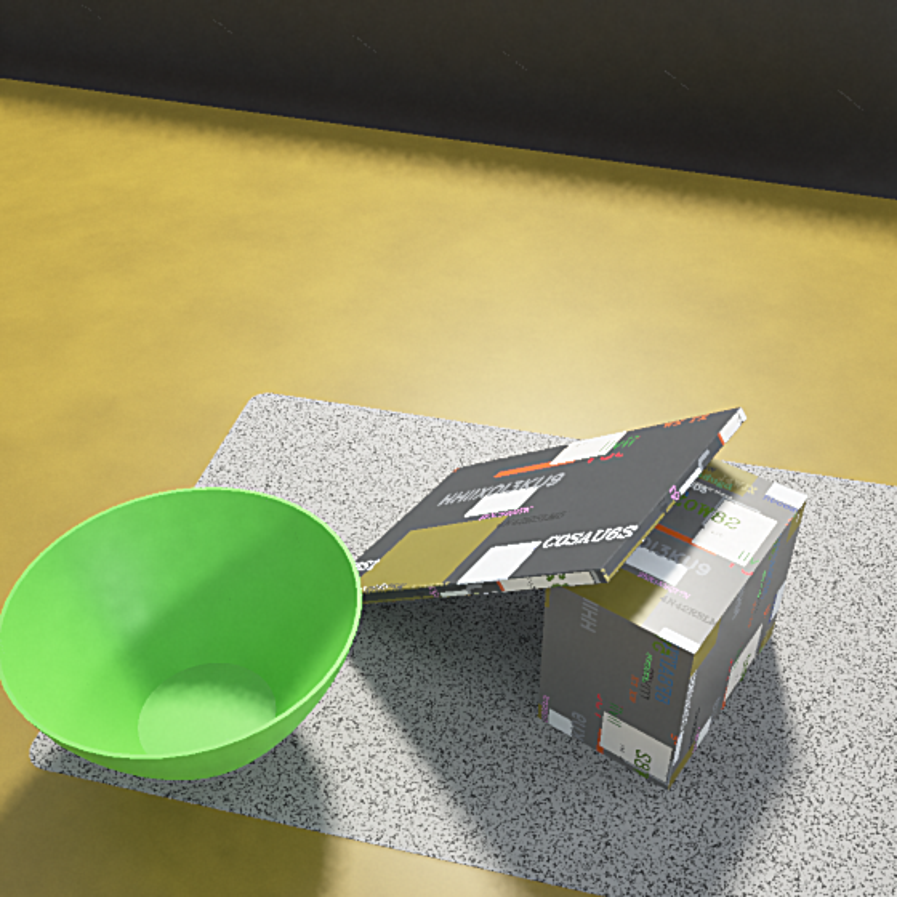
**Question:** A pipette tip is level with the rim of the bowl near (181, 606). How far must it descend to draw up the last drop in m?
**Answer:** 0.063 metres

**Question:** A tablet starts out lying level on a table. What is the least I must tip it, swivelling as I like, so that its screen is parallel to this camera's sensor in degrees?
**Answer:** 50 degrees

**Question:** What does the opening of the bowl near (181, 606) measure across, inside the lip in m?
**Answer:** 0.125 metres

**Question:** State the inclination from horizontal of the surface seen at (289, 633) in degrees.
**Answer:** 56 degrees

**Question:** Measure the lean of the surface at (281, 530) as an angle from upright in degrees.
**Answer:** 23 degrees

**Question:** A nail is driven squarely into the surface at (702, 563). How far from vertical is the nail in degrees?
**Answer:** 0 degrees

